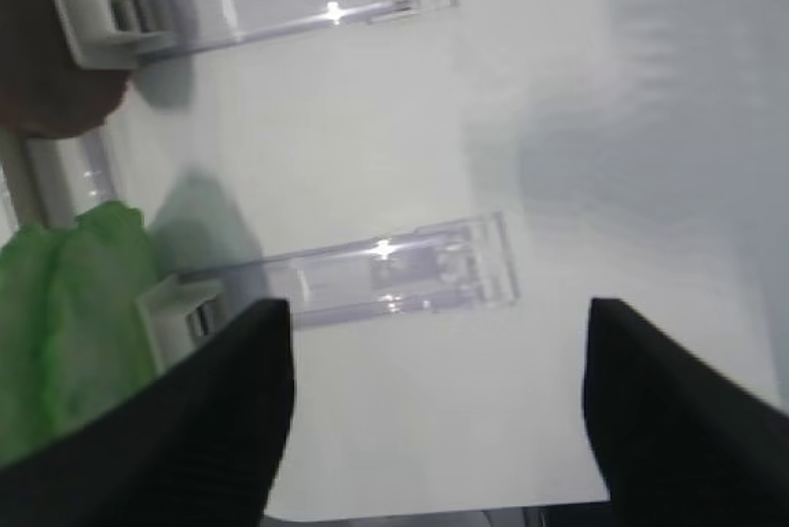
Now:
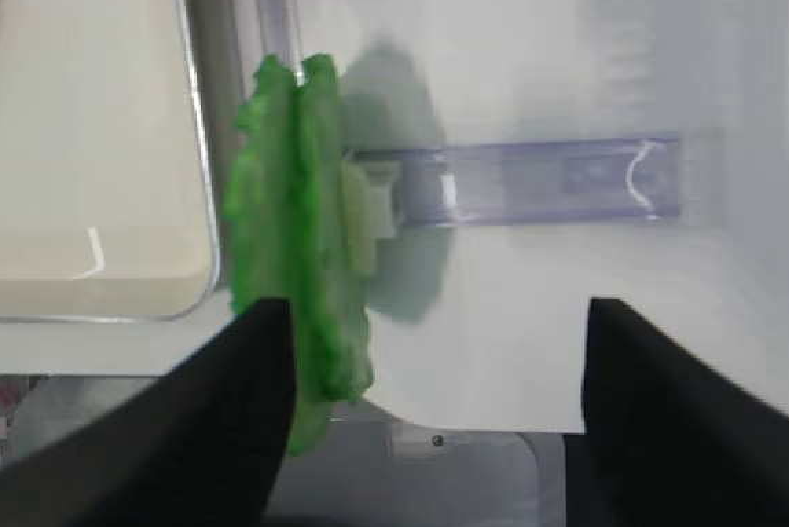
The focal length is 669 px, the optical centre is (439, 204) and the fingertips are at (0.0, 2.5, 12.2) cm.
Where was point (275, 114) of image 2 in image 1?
[18, 283]
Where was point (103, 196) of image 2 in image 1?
out of view
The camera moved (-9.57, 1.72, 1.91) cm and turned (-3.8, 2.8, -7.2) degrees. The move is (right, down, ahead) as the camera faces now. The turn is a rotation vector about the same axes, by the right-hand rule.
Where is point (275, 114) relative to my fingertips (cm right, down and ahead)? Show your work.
In image 1: (18, 283)
Lens distortion: small
Corrected for the turn = (18, 283) rotated by (3.8, -2.8, 7.2) degrees = (-32, 183)
Disparity in x = -32 - 275 = -307 px
Pixels from centre = -32 - 439 = -471 px
Depth = (focal length × move right - pixels from centre × move ahead) / disparity = (669 × (-9.57) - (-471) × 1.91) / (-307) = (-6402.33 - (-899.61)) / (-307) = -5502.72 / (-307) = 17.9 cm
Right of the camera = (x - centre x) × depth / focal length = (275 - 439) × 17.9 / 669 = -4.4 cm
Down from the camera = (y - centre y) × depth / focal length = (114 - 204) × 17.9 / 669 = -2.4 cm
From the fingertips = (right, down, depth) - fingertips = (-4.4, -2.4, 17.9) - (0.0, 2.5, 12.2) = (-4.4, -4.9, 5.7) cm
Would the fingertips close on that exact spot? no
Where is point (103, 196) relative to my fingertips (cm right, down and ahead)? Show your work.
In image 1: out of view, so can't triangulate
Estimated depth ≈ 29.4 cm
Right of the camera ≈ -14.6 cm
Down from the camera ≈ -0.4 cm
From the fingertips = (right, down, depth) - fingertips = (-14.6, -0.4, 29.4) - (0.0, 2.5, 12.2) = (-14.6, -2.9, 17.2) cm
Would the fingertips close on that exact spot? no
